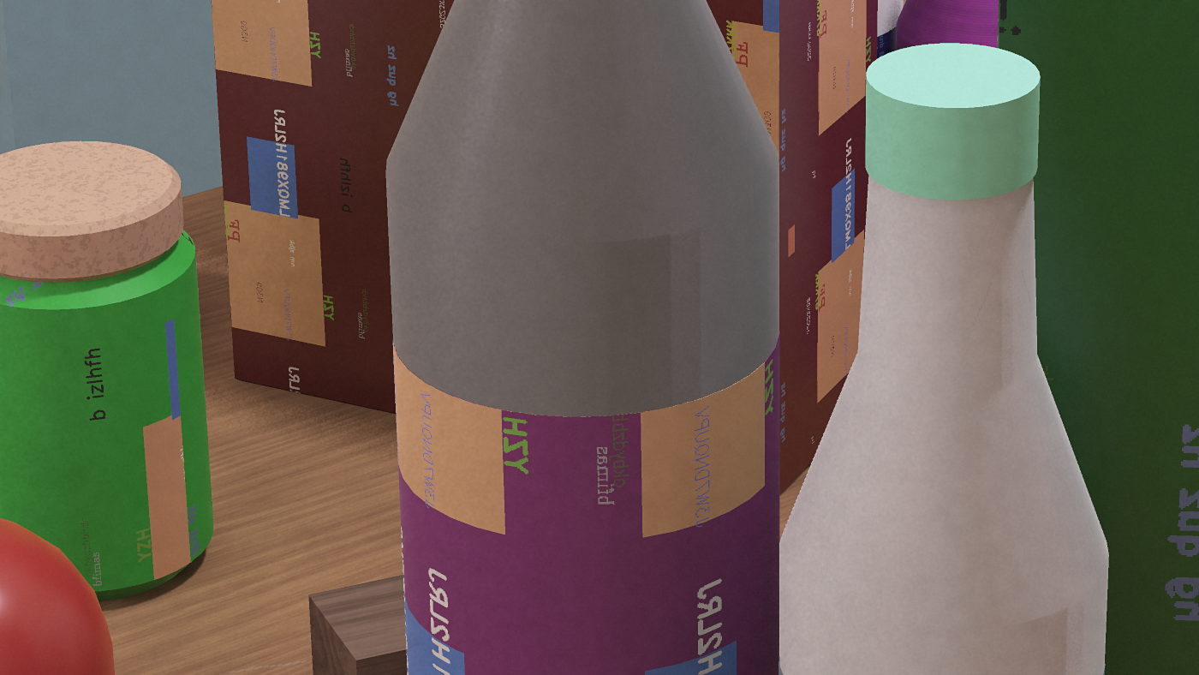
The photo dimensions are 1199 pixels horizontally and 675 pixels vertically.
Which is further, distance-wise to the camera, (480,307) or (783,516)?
(783,516)

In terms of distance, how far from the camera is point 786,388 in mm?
1060

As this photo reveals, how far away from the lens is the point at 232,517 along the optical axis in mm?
1065

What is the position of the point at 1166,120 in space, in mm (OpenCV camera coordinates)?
(105, -40, 764)

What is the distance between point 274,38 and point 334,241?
58 millimetres

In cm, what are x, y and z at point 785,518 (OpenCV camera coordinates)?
(4.8, 4.6, 105.9)

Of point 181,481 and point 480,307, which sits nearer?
point 480,307

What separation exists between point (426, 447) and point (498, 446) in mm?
20

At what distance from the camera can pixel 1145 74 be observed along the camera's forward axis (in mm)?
761

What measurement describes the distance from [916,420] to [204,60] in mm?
1765

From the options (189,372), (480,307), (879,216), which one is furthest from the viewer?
(189,372)

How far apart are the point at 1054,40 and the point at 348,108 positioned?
35.6 cm

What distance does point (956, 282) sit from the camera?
715 mm

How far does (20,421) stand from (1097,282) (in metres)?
0.323

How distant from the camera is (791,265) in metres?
1.048

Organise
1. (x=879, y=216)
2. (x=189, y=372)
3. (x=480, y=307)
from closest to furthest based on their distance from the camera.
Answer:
(x=879, y=216), (x=480, y=307), (x=189, y=372)

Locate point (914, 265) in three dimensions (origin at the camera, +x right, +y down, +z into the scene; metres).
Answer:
(0.055, -0.013, 0.716)

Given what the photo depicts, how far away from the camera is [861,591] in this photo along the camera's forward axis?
2.401 ft

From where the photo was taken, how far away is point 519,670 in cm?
80.6

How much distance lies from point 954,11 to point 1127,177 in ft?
1.029

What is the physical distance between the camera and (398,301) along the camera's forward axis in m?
0.797

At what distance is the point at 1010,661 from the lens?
73.2 cm
